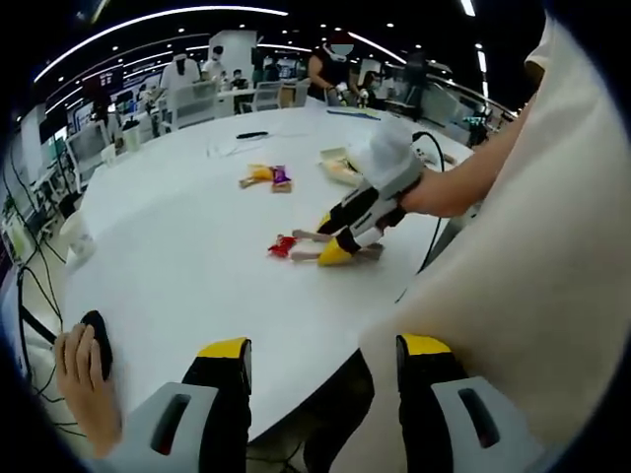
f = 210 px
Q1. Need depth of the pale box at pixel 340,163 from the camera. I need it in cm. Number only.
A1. 52.2

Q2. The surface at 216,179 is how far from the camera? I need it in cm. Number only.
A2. 43.5

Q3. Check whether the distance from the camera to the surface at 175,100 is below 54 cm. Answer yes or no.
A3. no

